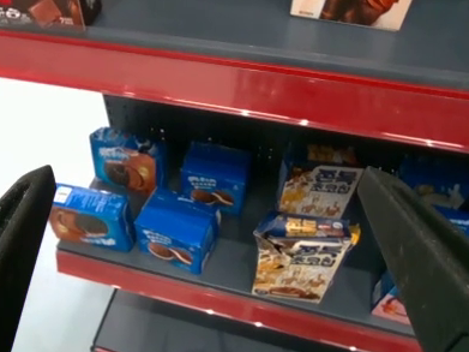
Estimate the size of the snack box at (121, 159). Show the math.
Real span ≈ 13.9 cm
Edges: (92, 150), (165, 173)
Span in pixels = √((165 - 92)² + (173 - 150)²) = 77 px
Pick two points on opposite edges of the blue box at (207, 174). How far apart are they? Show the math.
Real span ≈ 10.6 cm
Edges: (183, 169), (244, 184)
Span in pixels = √((244 - 183)² + (184 - 169)²) = 63 px
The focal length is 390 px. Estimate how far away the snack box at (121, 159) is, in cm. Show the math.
Distance = focal length × real span / span in pixels = 390 × 13.9 / 77 = 70.4 cm
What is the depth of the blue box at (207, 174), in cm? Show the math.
Distance = focal length × real span / span in pixels = 390 × 10.6 / 63 = 65.6 cm
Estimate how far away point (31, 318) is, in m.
1.185
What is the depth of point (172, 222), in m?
0.589
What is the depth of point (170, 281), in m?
0.627
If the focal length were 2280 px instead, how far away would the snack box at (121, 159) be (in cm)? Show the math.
Distance = focal length × real span / span in pixels = 2280 × 13.9 / 77 = 411.6 cm
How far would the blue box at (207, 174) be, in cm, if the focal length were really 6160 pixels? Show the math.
Distance = focal length × real span / span in pixels = 6160 × 10.6 / 63 = 1036.4 cm
